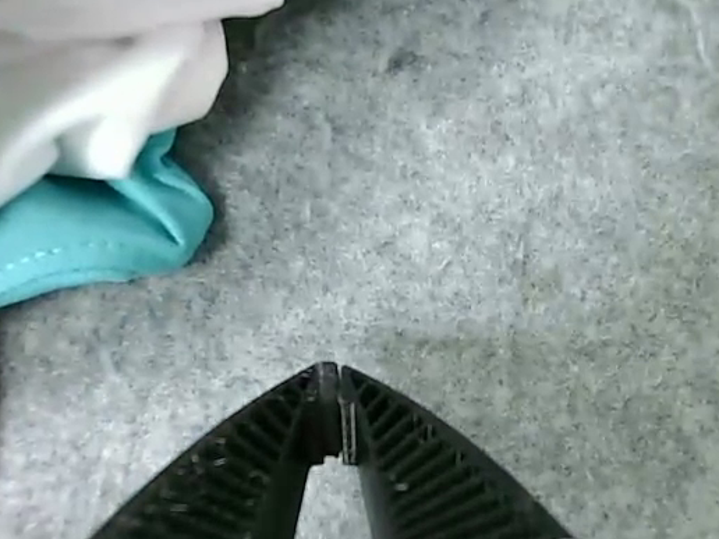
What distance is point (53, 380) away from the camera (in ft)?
0.503

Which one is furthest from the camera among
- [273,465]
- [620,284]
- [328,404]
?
[620,284]

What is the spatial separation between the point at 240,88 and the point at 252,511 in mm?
104

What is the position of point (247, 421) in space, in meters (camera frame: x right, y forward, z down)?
(-0.019, 0.107, 0.026)

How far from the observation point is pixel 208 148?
6.10 inches

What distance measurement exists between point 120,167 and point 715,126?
130 mm

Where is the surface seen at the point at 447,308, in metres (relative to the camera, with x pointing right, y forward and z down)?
(0.020, 0.145, 0.009)

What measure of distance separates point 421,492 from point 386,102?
94mm

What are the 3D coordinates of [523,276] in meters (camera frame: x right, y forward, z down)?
(0.037, 0.144, 0.002)

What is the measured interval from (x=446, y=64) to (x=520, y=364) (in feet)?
0.236

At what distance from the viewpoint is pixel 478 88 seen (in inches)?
5.88

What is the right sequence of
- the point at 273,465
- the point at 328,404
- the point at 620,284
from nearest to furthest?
the point at 273,465 → the point at 328,404 → the point at 620,284

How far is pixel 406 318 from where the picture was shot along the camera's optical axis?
0.146 metres

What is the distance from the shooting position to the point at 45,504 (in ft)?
0.490

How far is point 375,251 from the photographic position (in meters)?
0.148

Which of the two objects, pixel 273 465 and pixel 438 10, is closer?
pixel 273 465

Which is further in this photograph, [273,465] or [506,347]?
[506,347]

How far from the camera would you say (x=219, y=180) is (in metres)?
0.154

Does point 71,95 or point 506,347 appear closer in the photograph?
point 71,95

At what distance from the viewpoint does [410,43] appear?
15.2cm

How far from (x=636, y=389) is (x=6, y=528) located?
14.9cm

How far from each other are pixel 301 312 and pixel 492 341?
0.146 ft

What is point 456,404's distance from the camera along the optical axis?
143 mm
